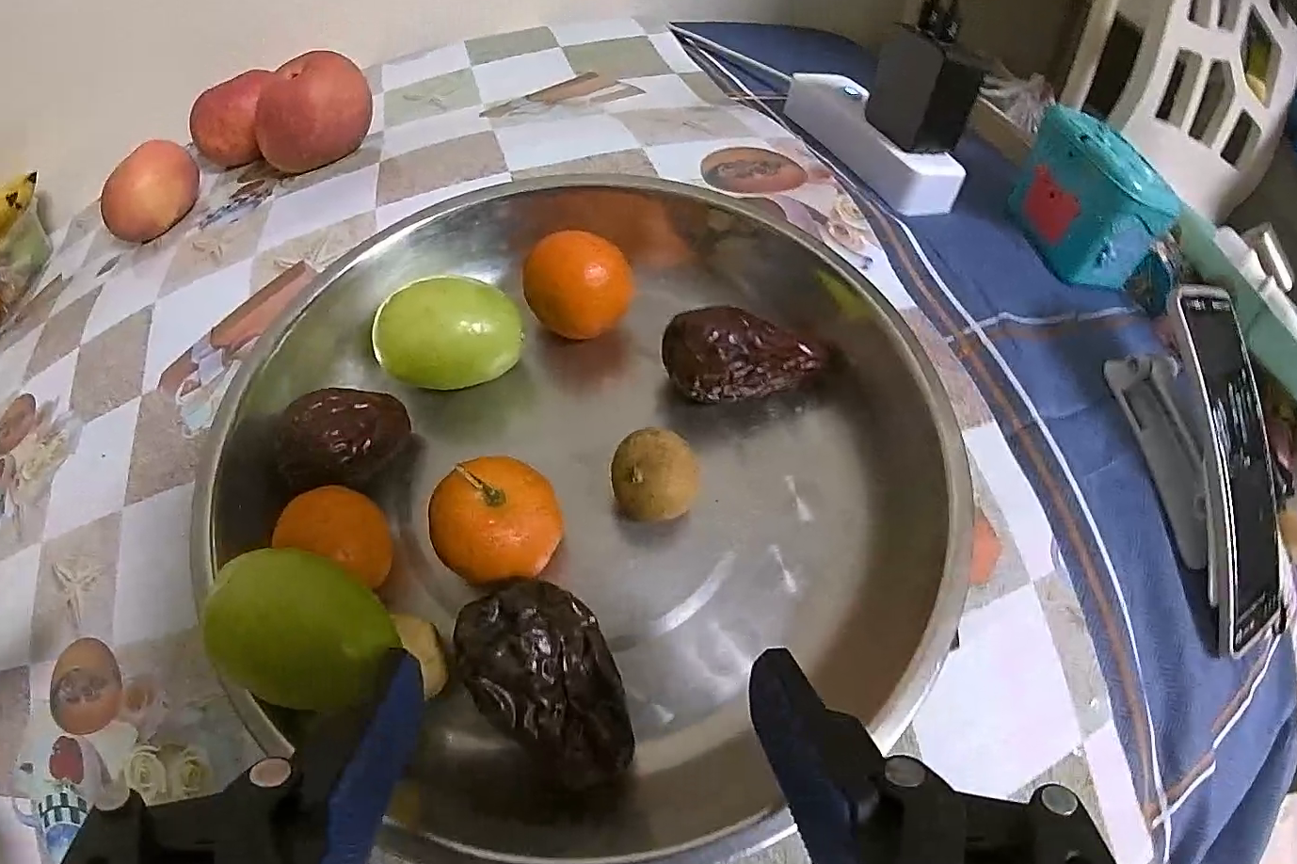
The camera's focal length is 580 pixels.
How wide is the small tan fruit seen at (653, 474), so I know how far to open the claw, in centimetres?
About 2.5 centimetres, judging by the image.

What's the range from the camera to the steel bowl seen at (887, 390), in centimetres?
16.1 centimetres from the camera.

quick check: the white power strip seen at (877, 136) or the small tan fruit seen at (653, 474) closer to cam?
I'd say the small tan fruit.

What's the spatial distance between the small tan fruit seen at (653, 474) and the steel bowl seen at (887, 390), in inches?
Best guess: 3.2 inches.

